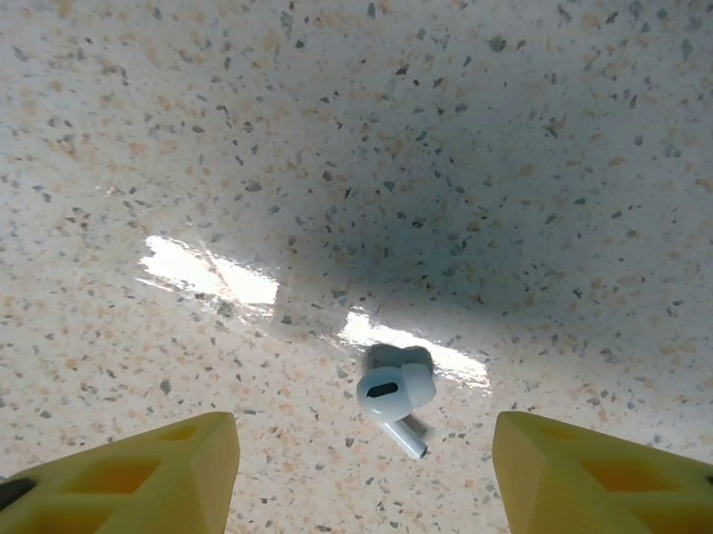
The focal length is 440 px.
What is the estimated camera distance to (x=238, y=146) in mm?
115

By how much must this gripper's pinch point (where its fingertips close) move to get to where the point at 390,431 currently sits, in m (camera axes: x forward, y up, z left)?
(0.037, -0.013, -0.008)

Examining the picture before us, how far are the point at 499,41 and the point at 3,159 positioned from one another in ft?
0.451

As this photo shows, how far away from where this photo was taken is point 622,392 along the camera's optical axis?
0.404 feet

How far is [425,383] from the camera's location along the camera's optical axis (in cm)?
12.2

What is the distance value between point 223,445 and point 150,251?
2.62 inches

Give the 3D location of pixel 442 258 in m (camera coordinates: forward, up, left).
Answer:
(0.118, 0.003, -0.023)

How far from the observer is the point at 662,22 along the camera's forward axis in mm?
97

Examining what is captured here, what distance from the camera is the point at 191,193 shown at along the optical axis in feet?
0.393

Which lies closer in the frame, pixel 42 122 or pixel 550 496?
pixel 550 496

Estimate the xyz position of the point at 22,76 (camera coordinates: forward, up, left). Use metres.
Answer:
(0.115, 0.052, 0.090)

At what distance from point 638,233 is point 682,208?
1.1 centimetres

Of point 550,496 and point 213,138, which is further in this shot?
point 213,138

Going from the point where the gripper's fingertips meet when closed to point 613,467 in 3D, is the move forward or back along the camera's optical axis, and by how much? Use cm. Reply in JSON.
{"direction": "back", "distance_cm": 2.3}

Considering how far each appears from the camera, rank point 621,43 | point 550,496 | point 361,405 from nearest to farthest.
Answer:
1. point 550,496
2. point 621,43
3. point 361,405

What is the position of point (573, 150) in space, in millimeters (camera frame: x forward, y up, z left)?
(107, 30, -53)

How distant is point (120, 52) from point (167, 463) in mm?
102

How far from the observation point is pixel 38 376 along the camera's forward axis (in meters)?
0.144

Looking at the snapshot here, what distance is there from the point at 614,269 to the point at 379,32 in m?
0.085

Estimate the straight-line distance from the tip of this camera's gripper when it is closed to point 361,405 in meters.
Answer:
0.029

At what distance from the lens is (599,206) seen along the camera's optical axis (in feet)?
0.360

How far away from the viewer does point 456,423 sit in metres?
0.132

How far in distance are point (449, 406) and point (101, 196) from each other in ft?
0.387

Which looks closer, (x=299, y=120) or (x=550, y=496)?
(x=550, y=496)

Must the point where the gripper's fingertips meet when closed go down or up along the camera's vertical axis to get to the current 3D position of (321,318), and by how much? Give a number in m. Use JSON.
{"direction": "up", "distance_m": 0.021}

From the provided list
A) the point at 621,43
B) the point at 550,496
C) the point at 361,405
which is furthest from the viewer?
the point at 361,405

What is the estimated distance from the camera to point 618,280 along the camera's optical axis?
11.4 cm
